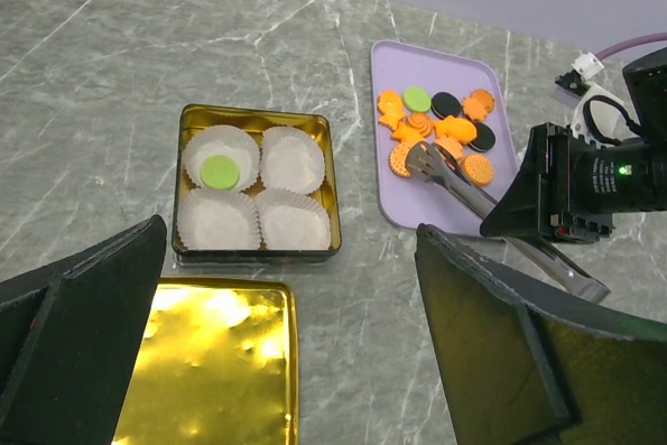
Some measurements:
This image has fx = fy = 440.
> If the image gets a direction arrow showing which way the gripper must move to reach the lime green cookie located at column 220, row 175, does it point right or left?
left
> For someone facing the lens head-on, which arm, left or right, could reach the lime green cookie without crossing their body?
right
